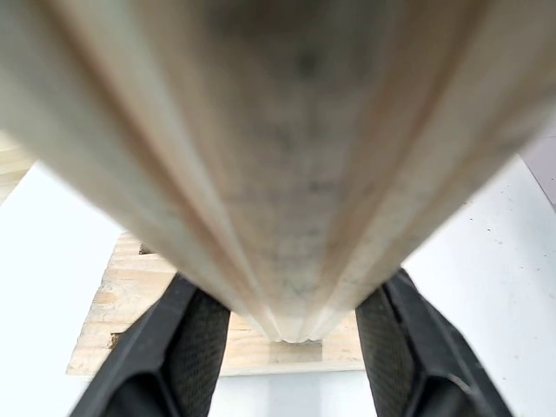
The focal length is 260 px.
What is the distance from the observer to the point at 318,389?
18.1cm

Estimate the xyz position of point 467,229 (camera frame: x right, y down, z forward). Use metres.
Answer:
(0.159, 0.001, 0.231)

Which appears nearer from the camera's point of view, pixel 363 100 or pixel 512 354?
pixel 363 100

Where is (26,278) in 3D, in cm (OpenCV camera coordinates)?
(-27.9, 5.4, 28.1)

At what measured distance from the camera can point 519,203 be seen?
23.6 centimetres

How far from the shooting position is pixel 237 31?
0.029 metres

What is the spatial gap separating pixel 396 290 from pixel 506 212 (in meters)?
0.239

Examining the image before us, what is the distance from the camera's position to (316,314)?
0.254 feet

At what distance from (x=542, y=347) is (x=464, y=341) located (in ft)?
0.605

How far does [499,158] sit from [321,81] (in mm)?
33

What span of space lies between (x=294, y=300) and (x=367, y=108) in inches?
2.00

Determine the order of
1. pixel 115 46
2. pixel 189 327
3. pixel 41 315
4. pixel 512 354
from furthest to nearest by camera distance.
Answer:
pixel 41 315 → pixel 512 354 → pixel 189 327 → pixel 115 46

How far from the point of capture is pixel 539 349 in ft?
0.575

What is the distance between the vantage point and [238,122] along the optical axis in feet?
0.115

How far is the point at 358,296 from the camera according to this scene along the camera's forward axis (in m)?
0.072

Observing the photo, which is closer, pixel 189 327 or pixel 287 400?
pixel 189 327

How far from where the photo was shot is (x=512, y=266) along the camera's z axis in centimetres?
20.8

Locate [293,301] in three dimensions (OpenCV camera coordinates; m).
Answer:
(0.002, 0.020, 0.070)

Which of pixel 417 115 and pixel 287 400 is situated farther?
pixel 287 400

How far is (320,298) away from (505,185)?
27.4 centimetres

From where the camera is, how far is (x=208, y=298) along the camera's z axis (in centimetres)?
7.0

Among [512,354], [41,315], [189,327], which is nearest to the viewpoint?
[189,327]

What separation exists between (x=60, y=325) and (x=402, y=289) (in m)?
0.307
